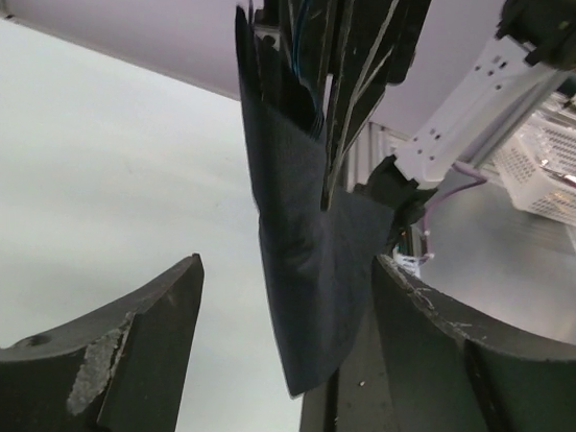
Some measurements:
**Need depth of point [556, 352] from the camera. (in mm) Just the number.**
65

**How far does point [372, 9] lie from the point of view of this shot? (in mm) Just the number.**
148

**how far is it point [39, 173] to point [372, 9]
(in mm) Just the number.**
545

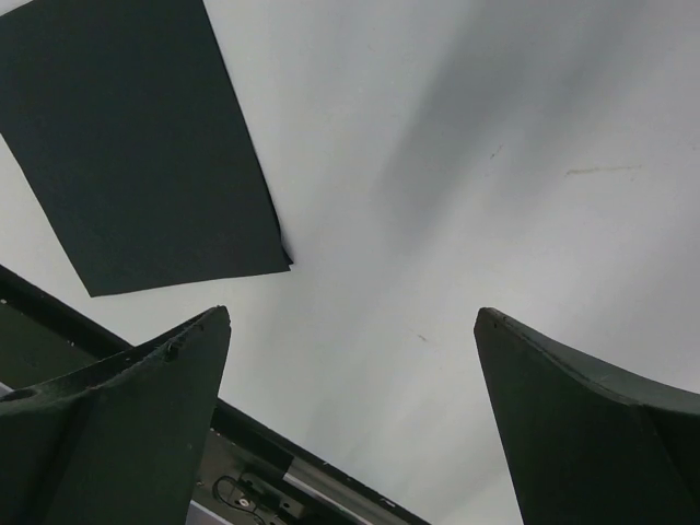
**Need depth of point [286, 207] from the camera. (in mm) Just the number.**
270

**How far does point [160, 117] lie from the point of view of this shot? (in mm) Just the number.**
267

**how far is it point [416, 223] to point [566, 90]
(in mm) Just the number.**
100

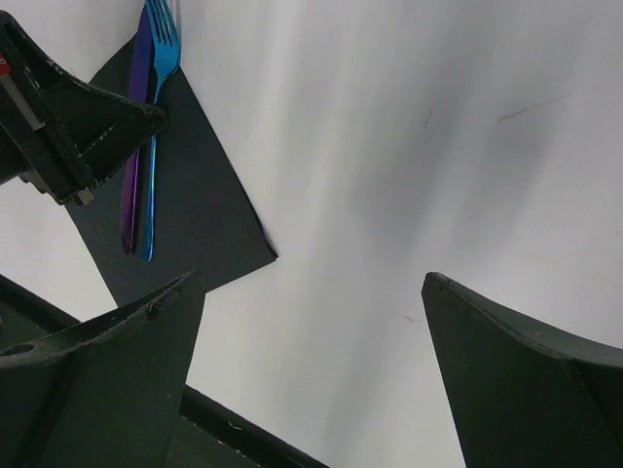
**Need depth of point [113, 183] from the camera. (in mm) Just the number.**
334

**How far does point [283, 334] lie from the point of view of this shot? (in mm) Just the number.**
302

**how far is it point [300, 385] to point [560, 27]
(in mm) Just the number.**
288

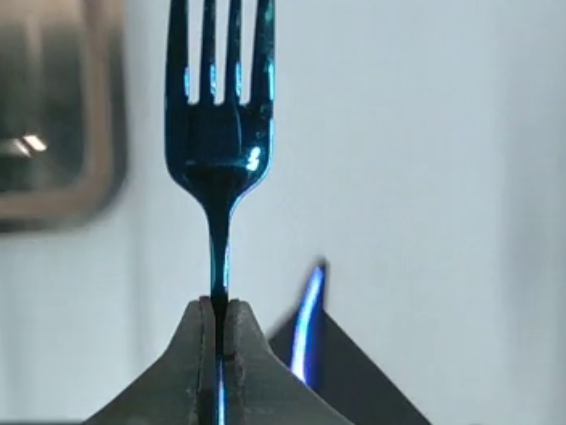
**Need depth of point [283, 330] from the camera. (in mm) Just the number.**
345

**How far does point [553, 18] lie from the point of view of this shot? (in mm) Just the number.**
402

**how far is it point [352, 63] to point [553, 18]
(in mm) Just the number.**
140

